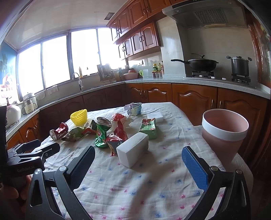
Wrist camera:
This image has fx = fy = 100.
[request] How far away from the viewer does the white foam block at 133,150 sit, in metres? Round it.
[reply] 0.20 metres
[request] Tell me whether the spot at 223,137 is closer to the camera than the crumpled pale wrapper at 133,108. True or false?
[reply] true
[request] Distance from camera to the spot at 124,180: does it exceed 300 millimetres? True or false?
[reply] false
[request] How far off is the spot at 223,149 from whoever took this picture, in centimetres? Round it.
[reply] 23 centimetres
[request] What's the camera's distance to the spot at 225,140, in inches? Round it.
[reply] 9 inches
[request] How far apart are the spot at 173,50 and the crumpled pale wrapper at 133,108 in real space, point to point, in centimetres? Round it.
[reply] 107 centimetres
